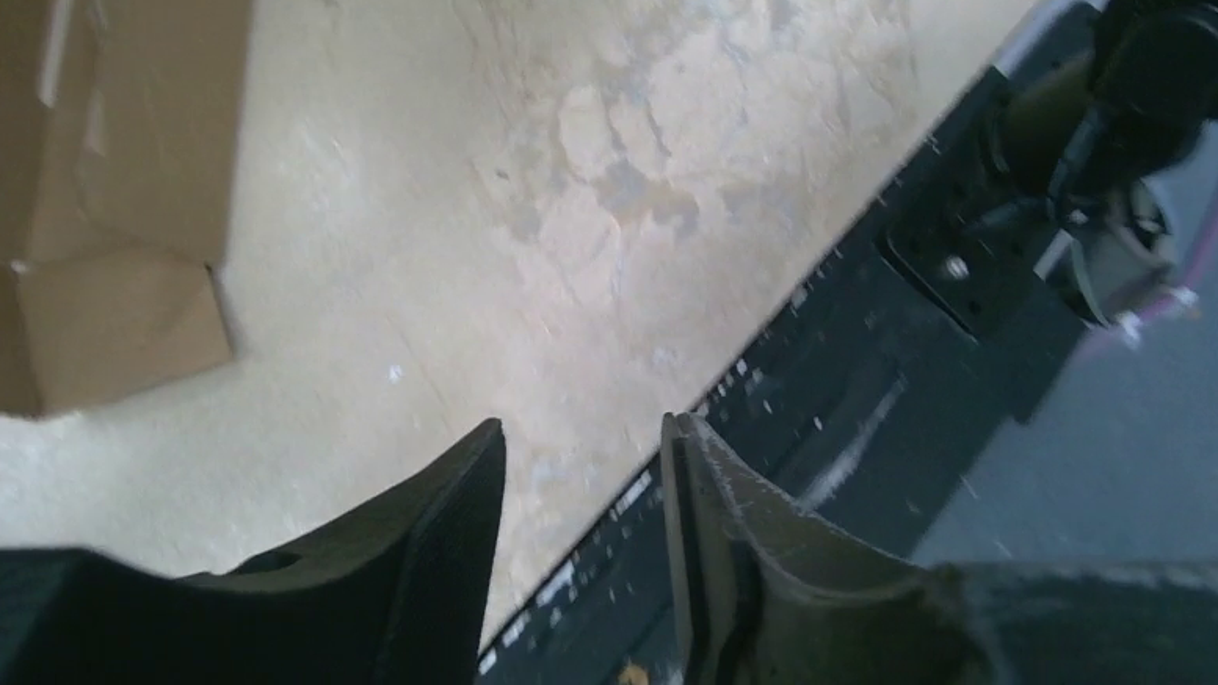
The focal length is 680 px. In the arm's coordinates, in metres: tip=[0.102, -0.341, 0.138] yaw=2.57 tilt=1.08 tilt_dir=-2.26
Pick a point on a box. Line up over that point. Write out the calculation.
Box: pixel (99, 18)
Spot straight below the gripper: (538, 444)
Gap right in the image ≈ -0.173 m
Gap up in the image ≈ 0.158 m
Image right, in the arm's axes = (cos(yaw), sin(yaw)) = (cos(2.57), sin(2.57)) = (-0.841, 0.541)
Image up, in the arm's axes = (-sin(yaw), cos(yaw)) = (-0.541, -0.841)
Move = gap right × image right + gap up × image up = -0.173 × (-0.841, 0.541) + 0.158 × (-0.541, -0.841) = (0.060, -0.226) m
Target = tip + move = (0.102, -0.341) + (0.060, -0.226) = (0.162, -0.567) m
Length of the move = √(0.060² + (-0.226)²) = 0.234 m
Lined up before moving (within 0.02 m)? 0.234 ≥ 0.02, so no
